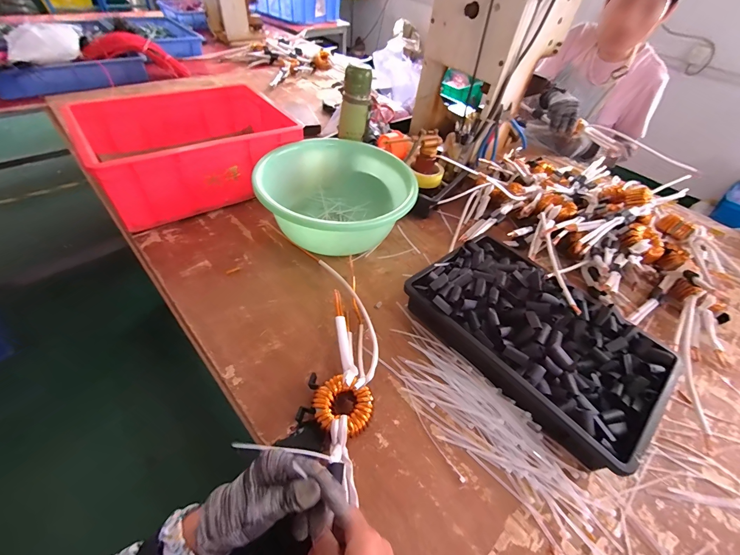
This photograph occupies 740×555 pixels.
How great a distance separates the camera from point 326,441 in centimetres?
40.9

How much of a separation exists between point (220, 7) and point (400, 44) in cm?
97.8

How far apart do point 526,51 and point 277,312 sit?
2.471ft

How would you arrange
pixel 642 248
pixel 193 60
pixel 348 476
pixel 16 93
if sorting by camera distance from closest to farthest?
pixel 348 476 < pixel 642 248 < pixel 16 93 < pixel 193 60

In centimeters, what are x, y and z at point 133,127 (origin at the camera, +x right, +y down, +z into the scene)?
(-51.0, -32.2, 70.1)

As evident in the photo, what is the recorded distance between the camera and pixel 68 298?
1.290 meters

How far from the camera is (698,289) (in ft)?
1.987

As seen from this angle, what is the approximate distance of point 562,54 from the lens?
105.6cm

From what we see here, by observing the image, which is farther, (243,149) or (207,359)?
(243,149)

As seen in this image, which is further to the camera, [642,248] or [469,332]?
[642,248]

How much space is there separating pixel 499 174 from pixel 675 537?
0.764 meters

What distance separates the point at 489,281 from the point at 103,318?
156.4 centimetres

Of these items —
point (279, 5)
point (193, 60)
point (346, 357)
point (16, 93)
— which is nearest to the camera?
point (346, 357)

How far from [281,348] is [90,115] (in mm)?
607

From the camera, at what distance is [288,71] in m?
1.250

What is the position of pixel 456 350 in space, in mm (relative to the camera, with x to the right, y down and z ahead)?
(138, 117, 518)

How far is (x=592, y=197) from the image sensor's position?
0.715m

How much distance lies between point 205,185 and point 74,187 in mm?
1679

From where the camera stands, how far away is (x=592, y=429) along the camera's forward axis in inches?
15.96

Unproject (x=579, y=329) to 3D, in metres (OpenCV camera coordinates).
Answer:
(0.311, 0.077, 0.482)

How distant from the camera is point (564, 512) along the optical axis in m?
0.387

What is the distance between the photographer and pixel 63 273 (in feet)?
4.153

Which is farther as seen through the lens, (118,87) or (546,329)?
(118,87)
